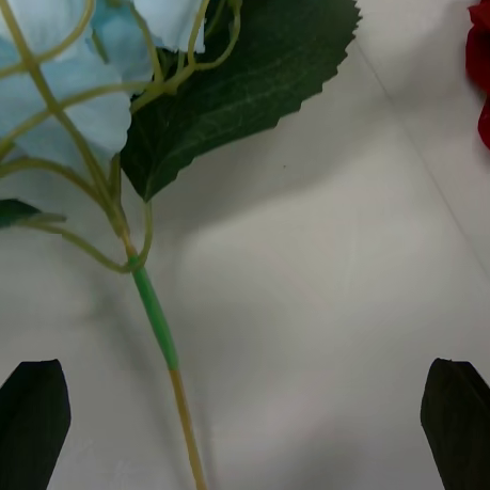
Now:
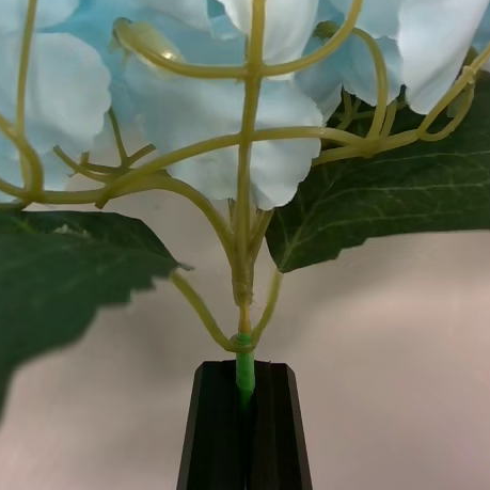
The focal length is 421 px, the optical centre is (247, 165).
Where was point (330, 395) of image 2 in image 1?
[236, 321]
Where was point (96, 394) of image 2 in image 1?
[16, 332]
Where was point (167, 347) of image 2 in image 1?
[81, 285]
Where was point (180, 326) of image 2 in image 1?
[93, 265]
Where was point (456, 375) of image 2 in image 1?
[355, 297]
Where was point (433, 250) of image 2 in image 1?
[330, 184]
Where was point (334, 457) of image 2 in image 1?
[242, 377]
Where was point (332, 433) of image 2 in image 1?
[239, 356]
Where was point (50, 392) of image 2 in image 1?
out of view
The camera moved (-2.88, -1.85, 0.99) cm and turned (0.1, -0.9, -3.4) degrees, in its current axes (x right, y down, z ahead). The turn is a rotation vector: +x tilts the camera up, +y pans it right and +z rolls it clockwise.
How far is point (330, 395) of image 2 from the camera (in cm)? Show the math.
Match in image 1: (236, 321)
Lens distortion: small
Without the rotation = (236, 321) rotated by (-0.1, 0.9, 3.4) degrees = (233, 321)
Shift in x = 233 - 330 = -97 px
Pixels from centre = 233 - 247 = -14 px
Depth = (focal length × move right - pixels from centre × move ahead) / shift = (421 × (-2.88) - (-14) × 0.99) / (-97) = (-1212.48 - (-13.86)) / (-97) = -1198.62 / (-97) = 12.4 cm
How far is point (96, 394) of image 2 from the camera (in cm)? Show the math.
Match in image 1: (16, 332)
Lens distortion: small
Without the rotation = (16, 332) rotated by (-0.1, 0.9, 3.4) degrees = (15, 318)
Shift in x = 15 - 96 = -81 px
Pixels from centre = 15 - 247 = -232 px
Depth = (focal length × move right - pixels from centre × move ahead) / shift = (421 × (-2.88) - (-232) × 0.99) / (-81) = (-1212.48 - (-229.68)) / (-81) = -982.8 / (-81) = 12.1 cm
